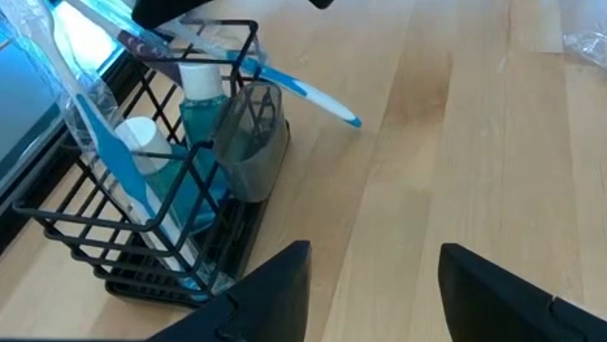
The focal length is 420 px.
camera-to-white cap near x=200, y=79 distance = 25.2 centimeters
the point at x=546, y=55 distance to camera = 35.7 centimeters
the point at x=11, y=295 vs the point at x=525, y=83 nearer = the point at x=11, y=295
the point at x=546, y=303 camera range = 6.8 centimeters
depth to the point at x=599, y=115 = 30.5 centimeters
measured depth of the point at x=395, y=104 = 34.6 centimeters
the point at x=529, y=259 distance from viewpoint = 24.4 centimeters
